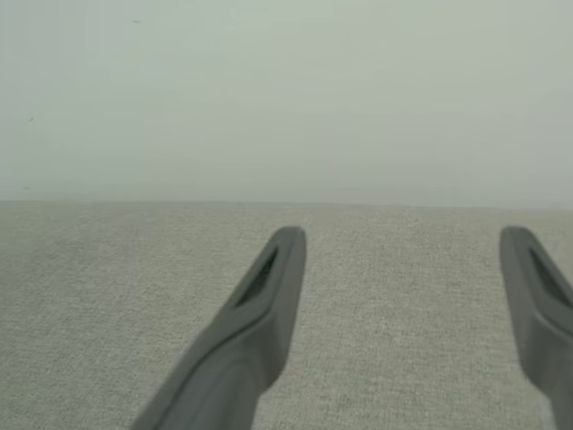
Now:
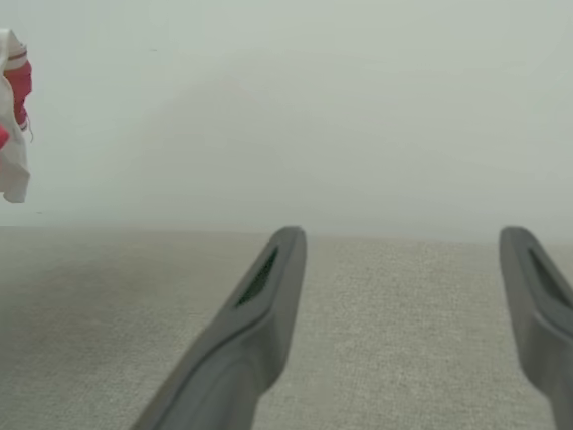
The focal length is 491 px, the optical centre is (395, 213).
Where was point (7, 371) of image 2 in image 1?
[7, 332]
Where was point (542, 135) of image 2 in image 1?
[522, 102]
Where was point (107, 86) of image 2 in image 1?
[90, 59]
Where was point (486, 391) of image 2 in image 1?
[464, 337]
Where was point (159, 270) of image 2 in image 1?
[150, 237]
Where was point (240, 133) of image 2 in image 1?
[226, 104]
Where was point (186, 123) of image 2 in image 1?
[171, 94]
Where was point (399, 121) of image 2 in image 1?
[382, 89]
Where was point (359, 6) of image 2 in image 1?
out of view
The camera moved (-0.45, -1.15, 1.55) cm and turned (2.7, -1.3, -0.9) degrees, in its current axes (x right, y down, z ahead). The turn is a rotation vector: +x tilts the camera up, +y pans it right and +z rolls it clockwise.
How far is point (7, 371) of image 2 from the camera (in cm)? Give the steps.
In image 1: (7, 332)
Lens distortion: too large to triangulate
Depth ~ 31.9 cm
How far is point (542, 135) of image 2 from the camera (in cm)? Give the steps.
In image 1: (522, 102)
Lens distortion: small
With the camera's turn undone = (522, 102) rotated by (-2.7, 1.3, 0.9) degrees = (534, 128)
Shift in x = 534 - 542 = -8 px, too small to triangulate
Depth ~ 55.0 cm
